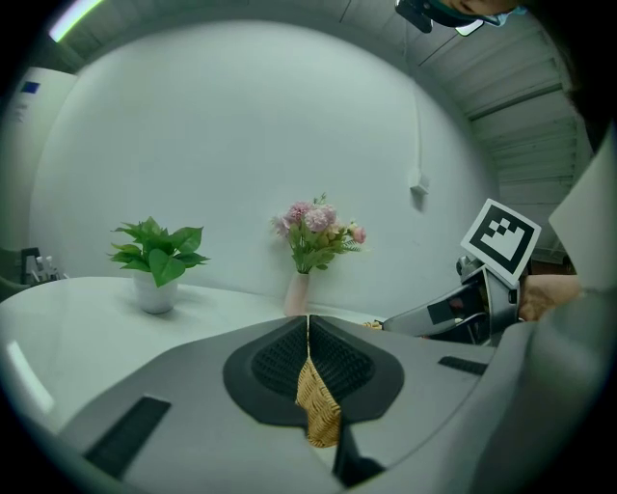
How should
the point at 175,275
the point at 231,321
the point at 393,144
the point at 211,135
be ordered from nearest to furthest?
the point at 175,275 → the point at 231,321 → the point at 211,135 → the point at 393,144

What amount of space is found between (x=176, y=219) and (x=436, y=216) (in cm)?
115.2

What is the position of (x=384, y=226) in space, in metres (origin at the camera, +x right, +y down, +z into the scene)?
(0.305, -0.081, 0.549)

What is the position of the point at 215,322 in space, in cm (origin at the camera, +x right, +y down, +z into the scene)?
(-20.8, 17.1, 27.1)

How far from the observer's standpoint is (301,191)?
1.497 ft

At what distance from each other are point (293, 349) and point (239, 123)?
613mm

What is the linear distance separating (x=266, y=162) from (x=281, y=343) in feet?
1.603

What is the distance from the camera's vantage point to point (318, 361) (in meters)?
0.091

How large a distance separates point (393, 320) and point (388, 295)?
517mm

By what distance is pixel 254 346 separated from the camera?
2.45 inches

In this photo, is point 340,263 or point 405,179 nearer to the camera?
point 340,263

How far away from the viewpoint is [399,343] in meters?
0.062

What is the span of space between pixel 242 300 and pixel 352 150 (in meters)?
0.647

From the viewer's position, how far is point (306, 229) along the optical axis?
0.312 m

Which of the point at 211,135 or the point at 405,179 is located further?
the point at 405,179

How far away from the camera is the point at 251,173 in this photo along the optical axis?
41.2cm

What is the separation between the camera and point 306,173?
0.454 meters

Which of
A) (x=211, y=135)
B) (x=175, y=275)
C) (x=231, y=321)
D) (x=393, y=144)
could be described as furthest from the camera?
(x=393, y=144)

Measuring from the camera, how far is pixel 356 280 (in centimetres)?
53.7

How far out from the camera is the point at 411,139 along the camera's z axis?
563 millimetres

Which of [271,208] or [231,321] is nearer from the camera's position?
[231,321]

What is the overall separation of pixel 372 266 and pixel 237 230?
508 mm

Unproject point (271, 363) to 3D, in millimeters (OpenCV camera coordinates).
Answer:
(-20, 63, 65)
